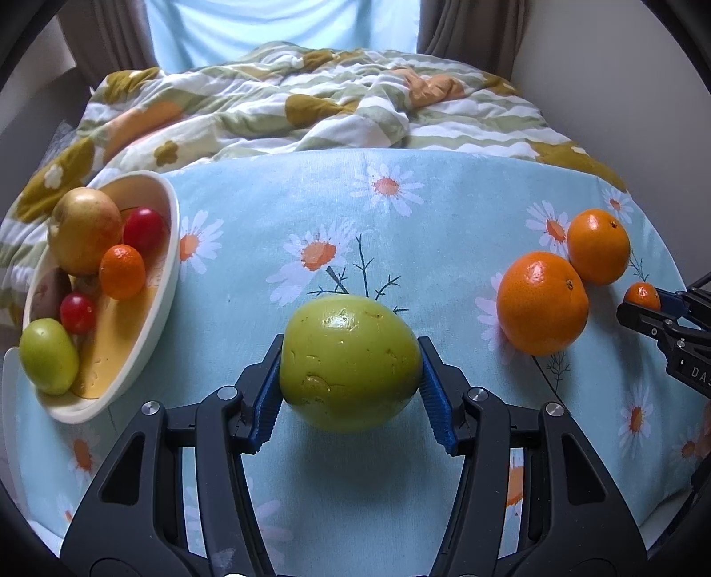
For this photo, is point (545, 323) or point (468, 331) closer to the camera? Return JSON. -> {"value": "point (545, 323)"}
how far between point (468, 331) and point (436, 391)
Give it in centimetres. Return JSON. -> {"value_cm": 7.3}
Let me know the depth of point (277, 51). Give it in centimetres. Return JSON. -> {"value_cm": 76.0}
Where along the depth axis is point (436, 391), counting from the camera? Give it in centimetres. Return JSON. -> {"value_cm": 8.1}
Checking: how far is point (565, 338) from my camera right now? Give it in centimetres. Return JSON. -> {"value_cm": 10.5}
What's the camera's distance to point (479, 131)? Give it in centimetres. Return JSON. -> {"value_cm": 56.0}
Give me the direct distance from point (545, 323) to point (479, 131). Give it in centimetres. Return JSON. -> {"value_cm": 62.6}
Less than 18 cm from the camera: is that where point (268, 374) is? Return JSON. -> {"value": true}
